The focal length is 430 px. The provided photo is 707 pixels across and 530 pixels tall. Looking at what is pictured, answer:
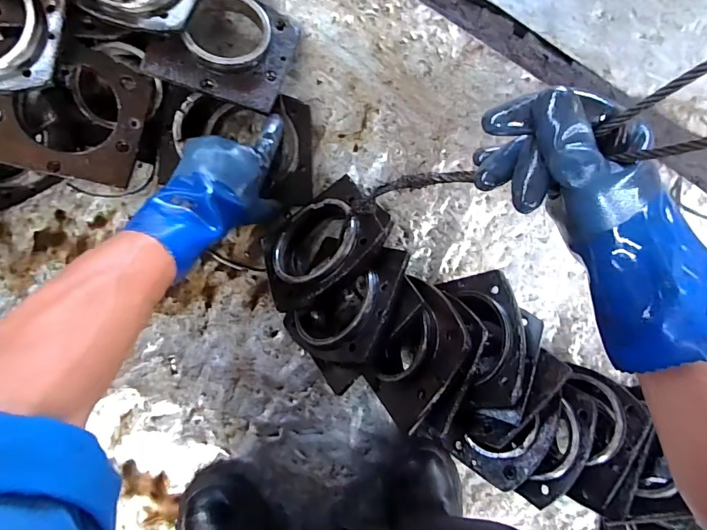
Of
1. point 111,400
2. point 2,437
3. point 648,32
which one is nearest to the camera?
point 2,437

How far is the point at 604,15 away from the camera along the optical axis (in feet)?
2.048

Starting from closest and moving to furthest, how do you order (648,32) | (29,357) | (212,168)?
1. (29,357)
2. (212,168)
3. (648,32)

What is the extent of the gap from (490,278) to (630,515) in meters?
0.344

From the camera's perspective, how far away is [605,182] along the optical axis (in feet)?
0.800

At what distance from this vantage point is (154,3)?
0.501 m

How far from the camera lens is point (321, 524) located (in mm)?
592

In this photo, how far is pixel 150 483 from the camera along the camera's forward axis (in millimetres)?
573

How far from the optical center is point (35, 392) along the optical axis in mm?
279

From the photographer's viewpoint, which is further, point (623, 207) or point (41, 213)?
point (41, 213)

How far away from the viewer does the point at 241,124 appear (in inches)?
23.32

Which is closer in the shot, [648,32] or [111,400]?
[111,400]

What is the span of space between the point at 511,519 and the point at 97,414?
1.890 ft

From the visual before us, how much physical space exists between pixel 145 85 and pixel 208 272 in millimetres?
236

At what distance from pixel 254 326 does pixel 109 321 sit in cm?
27.0

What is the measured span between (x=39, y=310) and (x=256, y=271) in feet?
0.982

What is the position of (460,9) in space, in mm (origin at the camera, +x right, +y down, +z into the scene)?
(151, -356, 595)

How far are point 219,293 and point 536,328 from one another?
415 millimetres

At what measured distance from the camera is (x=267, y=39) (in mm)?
523

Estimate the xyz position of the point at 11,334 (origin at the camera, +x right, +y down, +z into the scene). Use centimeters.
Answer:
(-21.7, 4.5, 29.4)

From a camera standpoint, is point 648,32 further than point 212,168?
Yes

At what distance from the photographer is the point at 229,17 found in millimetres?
575

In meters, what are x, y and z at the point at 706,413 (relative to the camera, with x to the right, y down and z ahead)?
(0.243, 0.102, 0.281)
